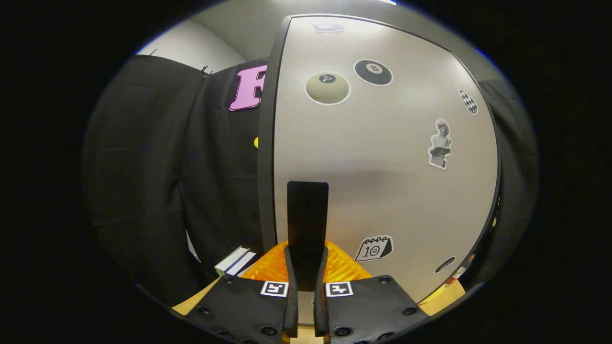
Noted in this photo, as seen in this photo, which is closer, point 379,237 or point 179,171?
point 379,237

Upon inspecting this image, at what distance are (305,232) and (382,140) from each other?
4.51 inches

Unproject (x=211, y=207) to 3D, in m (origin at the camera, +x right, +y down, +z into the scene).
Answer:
(-0.459, 0.157, 0.616)

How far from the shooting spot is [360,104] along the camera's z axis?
130 mm

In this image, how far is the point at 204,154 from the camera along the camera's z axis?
0.637 meters

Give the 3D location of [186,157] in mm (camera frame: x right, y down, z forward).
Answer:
(-665, -129, 642)

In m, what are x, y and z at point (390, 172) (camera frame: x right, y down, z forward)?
(0.075, -0.007, 0.134)

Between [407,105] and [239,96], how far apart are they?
80.6 centimetres

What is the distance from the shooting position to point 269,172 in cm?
13.8

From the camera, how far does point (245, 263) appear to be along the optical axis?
0.374 metres

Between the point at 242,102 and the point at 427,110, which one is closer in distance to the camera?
the point at 427,110

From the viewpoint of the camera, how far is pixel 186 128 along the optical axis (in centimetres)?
65.0

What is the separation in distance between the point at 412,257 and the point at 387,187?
0.121 metres

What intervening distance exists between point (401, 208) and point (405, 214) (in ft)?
0.034

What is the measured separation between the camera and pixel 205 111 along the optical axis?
66.0 centimetres

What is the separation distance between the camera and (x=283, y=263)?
92 millimetres

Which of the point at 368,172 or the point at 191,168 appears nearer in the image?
the point at 368,172

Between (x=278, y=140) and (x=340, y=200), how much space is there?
85 millimetres

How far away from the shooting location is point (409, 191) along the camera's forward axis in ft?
0.438

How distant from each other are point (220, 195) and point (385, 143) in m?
0.688

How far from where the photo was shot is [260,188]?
0.139m
